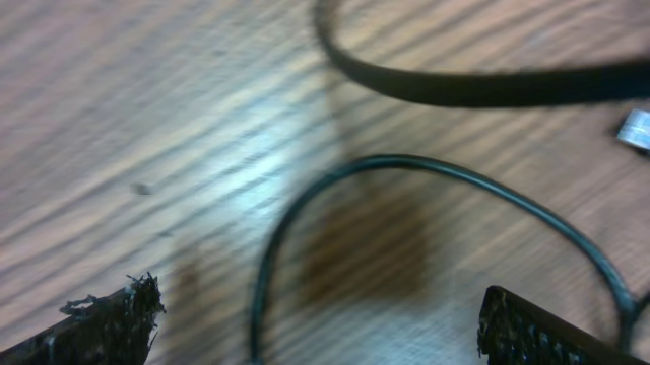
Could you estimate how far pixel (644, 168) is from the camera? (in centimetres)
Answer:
about 13cm
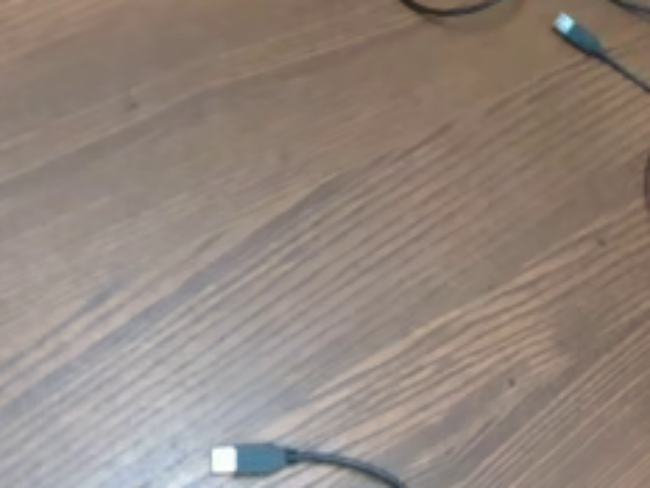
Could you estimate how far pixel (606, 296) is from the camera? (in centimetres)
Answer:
about 62cm
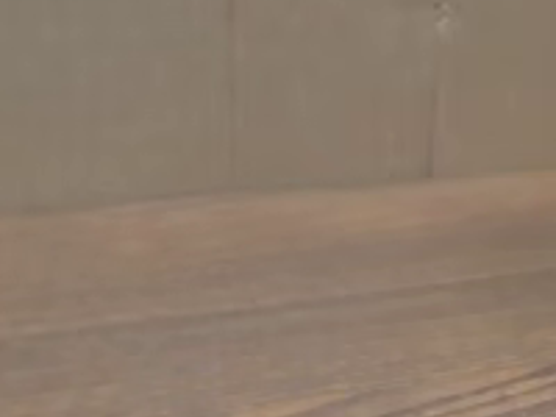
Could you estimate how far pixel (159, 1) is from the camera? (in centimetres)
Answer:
about 59cm
